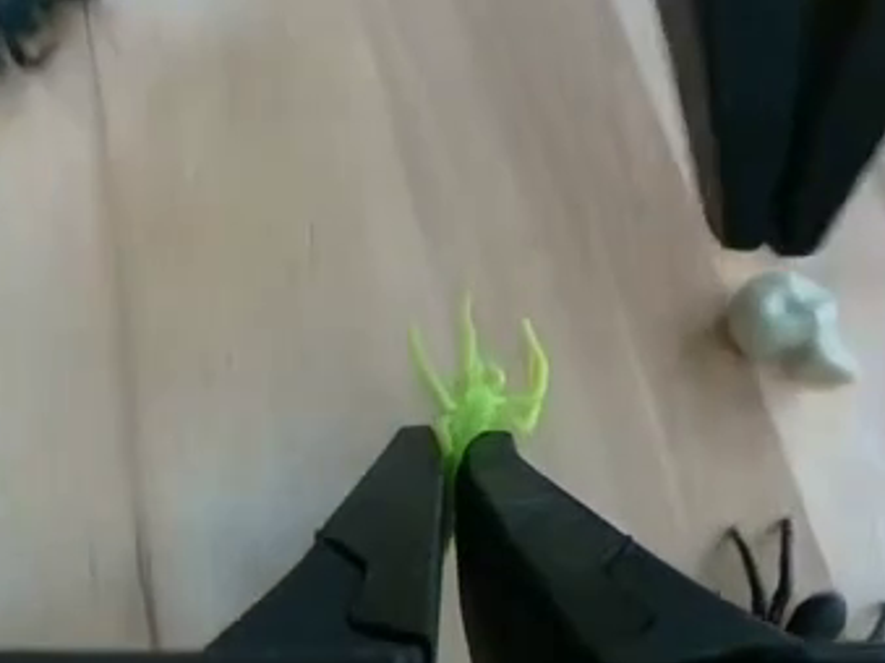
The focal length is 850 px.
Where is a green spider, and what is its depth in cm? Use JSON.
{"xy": [481, 408], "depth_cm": 12.3}
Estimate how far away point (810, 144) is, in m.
0.087
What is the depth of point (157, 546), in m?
0.117
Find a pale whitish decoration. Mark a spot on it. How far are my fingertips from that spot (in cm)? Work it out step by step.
Where the fingertips would meet: pixel (461, 480), depth ≈ 10.9 cm
Pale whitish decoration: pixel (784, 309), depth ≈ 12.3 cm
Ahead = object depth - fingertip depth = 12.3 - 10.9 = 1.4 cm
Right of the fingertips ≈ 4.8 cm
Down from the fingertips ≈ -2.2 cm
Straight-line distance = √(ahead² + right² + down²) = √(1.4² + 4.8² + (-2.2)²) = 5.5 cm
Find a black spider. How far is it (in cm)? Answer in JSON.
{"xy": [818, 617], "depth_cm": 11.5}
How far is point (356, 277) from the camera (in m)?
0.130
